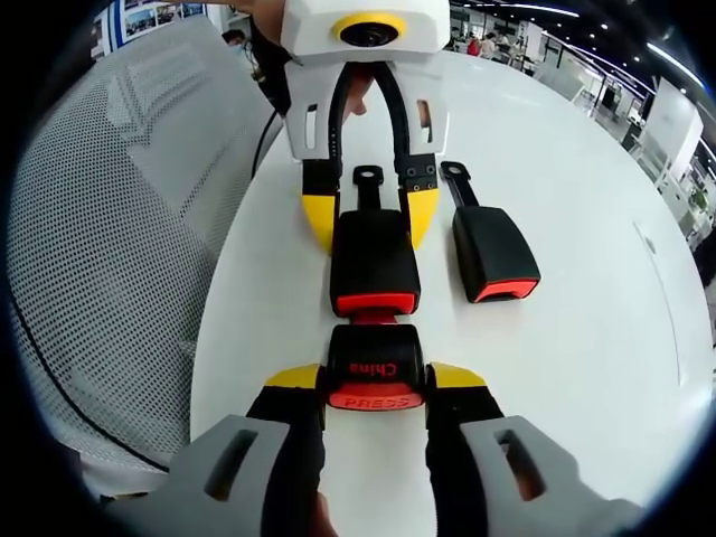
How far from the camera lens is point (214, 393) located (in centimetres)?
11.8

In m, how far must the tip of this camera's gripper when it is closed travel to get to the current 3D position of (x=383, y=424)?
0.03

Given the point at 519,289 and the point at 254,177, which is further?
the point at 254,177

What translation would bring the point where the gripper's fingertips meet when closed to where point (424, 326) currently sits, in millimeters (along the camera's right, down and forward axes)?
(33, -25, 19)

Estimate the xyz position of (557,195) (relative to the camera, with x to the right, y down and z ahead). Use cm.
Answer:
(24.6, -9.4, 22.0)

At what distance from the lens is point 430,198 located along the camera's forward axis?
0.15 meters

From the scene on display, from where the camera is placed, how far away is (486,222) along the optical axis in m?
0.15

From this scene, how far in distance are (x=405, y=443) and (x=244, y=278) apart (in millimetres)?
158

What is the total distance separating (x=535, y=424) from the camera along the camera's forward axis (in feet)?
0.34

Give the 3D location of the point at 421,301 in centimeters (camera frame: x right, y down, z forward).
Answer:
(3.7, 2.2, 15.4)

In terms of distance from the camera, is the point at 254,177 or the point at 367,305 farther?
the point at 254,177

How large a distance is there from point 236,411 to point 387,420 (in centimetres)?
9.3

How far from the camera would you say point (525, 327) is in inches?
5.54

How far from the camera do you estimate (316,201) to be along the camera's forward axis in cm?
14.2

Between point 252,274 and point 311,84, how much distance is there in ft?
0.45

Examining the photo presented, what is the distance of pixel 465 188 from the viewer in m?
0.20

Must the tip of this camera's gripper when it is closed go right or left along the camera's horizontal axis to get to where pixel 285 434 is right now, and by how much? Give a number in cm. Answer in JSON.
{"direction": "left", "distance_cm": 2.8}

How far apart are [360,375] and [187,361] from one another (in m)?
0.14

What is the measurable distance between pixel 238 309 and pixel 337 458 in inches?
4.64

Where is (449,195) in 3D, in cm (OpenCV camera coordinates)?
(7.9, -6.9, 20.7)

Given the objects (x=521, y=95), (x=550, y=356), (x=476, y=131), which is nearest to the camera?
(x=550, y=356)

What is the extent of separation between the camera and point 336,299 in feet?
0.43

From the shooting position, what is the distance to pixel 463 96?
0.38m

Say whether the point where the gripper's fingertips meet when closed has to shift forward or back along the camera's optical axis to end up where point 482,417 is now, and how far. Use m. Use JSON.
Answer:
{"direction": "back", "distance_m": 0.065}

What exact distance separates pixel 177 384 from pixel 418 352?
0.17 meters

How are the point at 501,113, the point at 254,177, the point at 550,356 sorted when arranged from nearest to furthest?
the point at 550,356 → the point at 254,177 → the point at 501,113

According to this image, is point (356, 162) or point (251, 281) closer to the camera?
point (251, 281)
